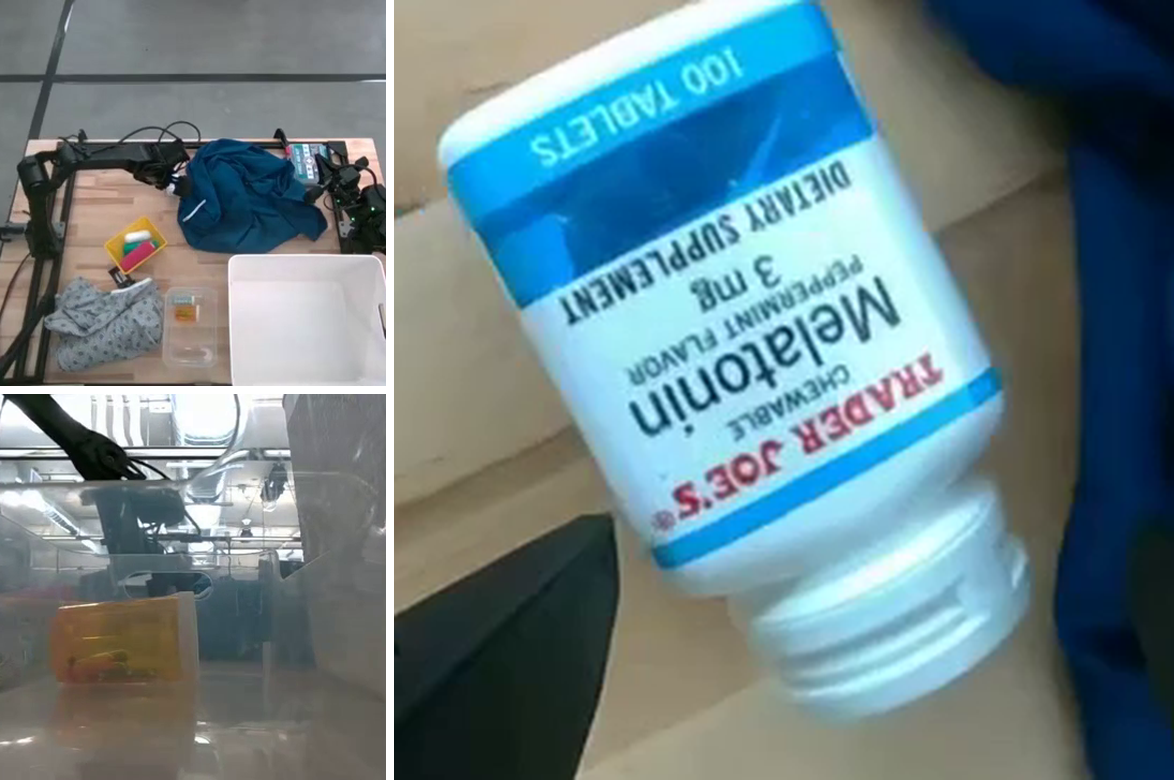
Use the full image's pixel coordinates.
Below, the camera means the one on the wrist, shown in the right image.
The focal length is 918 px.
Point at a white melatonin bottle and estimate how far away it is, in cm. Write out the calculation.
Pixel: (746, 335)
Endpoints: (606, 39), (933, 692)
Size in pixels = √((933 − 606)² + (692 − 39)²) = 730 px
True size ≈ 8.3 cm
Depth = focal length × true size / size in pixels = 918 × 8.3 / 730 = 10.4 cm
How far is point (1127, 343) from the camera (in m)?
0.137
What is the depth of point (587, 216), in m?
0.099
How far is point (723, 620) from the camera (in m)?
0.144
